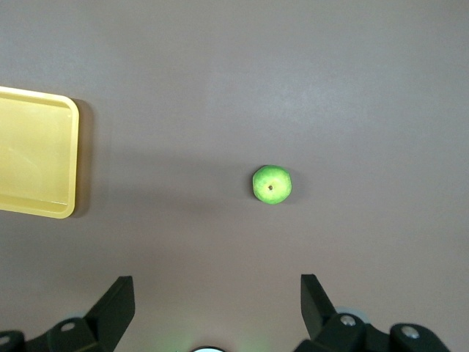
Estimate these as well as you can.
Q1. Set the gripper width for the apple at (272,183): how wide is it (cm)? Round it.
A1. Looks like 8 cm.

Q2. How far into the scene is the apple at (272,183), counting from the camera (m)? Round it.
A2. 0.55 m.

